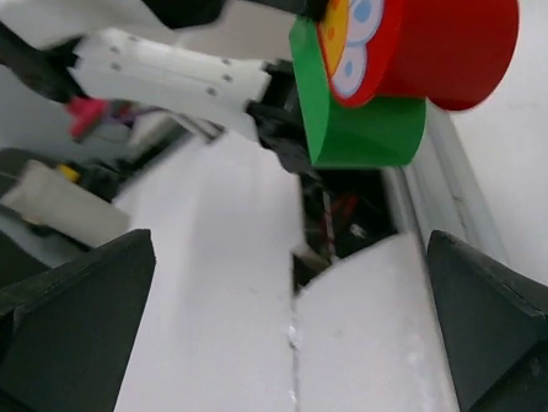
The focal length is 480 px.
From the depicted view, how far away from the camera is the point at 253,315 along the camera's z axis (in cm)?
54.0

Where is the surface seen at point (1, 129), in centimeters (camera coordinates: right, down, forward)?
(-145.4, -41.1, 265.2)

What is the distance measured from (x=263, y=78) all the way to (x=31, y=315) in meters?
0.382

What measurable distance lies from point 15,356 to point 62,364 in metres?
0.017

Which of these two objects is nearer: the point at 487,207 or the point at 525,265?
the point at 525,265

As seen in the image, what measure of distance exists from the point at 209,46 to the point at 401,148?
67.0cm

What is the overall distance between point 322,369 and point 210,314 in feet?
0.653

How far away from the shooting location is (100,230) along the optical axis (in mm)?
850

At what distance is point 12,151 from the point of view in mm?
2707

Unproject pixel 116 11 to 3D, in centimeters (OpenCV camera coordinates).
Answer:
(-12.0, -14.9, 36.8)

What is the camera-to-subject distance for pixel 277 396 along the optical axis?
0.459 m

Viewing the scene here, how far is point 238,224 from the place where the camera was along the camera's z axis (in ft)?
2.140

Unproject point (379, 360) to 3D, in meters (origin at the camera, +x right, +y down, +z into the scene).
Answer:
(0.086, 0.127, 0.396)

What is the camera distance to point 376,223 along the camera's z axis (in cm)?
47.1

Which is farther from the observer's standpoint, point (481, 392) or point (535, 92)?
point (535, 92)

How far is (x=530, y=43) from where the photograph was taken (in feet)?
1.484

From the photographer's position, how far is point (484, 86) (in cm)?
10.8

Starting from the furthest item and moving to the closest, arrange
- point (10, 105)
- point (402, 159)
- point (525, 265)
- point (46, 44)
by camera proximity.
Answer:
point (10, 105) → point (46, 44) → point (525, 265) → point (402, 159)

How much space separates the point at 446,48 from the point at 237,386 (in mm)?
464

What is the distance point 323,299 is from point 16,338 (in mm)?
408

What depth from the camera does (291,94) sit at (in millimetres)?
434

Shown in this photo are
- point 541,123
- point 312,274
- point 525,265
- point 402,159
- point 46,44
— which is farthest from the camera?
point 312,274

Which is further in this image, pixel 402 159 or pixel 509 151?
pixel 509 151
